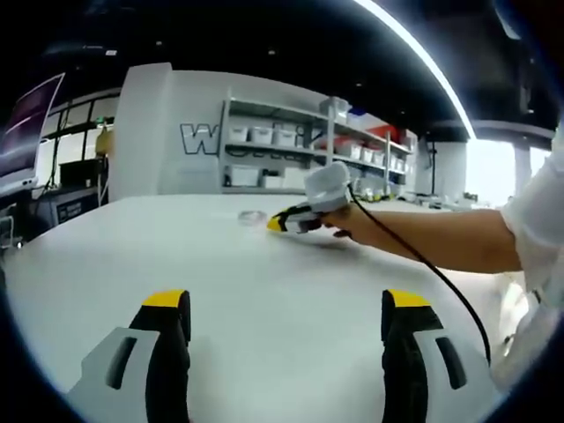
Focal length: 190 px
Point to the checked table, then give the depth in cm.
I can't spot any checked table.
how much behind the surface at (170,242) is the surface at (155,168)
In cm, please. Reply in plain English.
Looks like 179.6cm.
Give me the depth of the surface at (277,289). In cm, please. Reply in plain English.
19.4cm from the camera.
